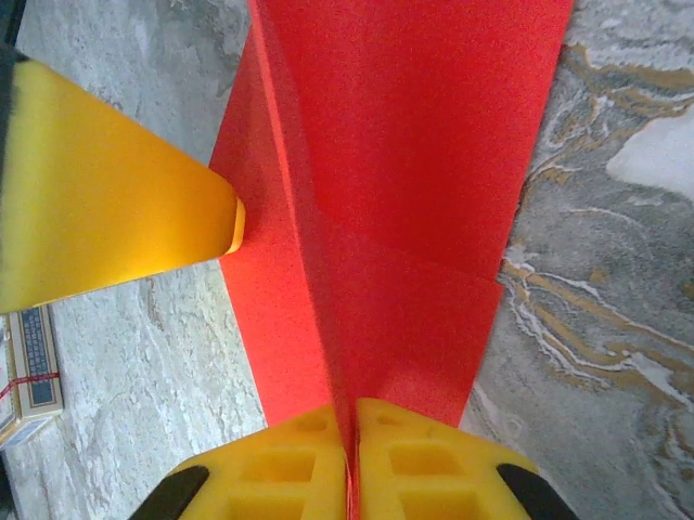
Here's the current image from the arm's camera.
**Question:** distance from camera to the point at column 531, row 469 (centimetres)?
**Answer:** 6.2 centimetres

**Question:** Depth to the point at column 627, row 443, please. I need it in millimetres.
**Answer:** 74 millimetres

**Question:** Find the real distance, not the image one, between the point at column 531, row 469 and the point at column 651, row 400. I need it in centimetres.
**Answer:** 2.8 centimetres

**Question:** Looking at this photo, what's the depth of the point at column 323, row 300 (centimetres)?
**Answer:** 10.2 centimetres

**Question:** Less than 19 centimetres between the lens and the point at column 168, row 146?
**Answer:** yes

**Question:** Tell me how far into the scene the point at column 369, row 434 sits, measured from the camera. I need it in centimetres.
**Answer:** 7.3 centimetres

